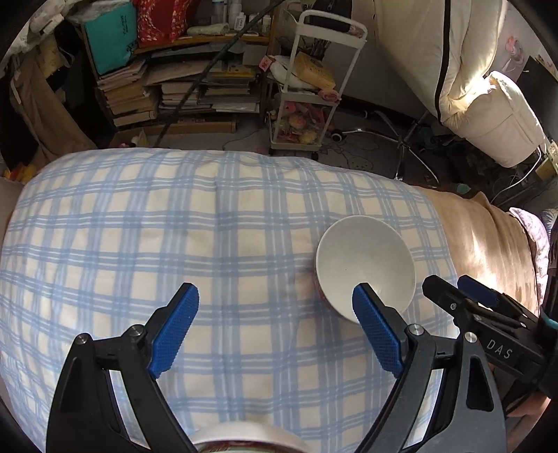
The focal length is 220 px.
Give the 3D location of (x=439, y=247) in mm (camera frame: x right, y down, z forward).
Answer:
(257, 32, 266)

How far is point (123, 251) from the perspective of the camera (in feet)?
0.639

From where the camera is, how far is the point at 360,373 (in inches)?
7.17

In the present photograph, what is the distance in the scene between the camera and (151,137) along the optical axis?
75.2 centimetres

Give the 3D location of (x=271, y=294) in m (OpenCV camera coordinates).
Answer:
(-0.004, 0.066, 0.204)

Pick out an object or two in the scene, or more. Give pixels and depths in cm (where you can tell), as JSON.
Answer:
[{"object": "white trolley", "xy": [307, 87], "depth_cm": 55.0}, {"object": "blue checked cloth", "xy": [174, 227], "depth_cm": 21.7}, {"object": "stacked bowls", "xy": [244, 441]}]

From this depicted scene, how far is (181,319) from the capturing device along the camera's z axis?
0.285 feet

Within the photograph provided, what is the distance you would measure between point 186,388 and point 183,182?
9.03 inches

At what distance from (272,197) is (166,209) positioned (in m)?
0.124

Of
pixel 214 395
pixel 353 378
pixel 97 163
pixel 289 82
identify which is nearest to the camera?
pixel 214 395

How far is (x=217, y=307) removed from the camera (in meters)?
0.195

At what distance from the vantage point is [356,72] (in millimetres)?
838

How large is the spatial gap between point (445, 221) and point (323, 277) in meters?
0.283

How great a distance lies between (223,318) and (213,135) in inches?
32.43

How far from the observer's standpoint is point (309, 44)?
0.576 meters

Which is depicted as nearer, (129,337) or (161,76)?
(129,337)

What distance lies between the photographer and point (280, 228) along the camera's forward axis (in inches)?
9.35

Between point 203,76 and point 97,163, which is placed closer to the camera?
point 97,163
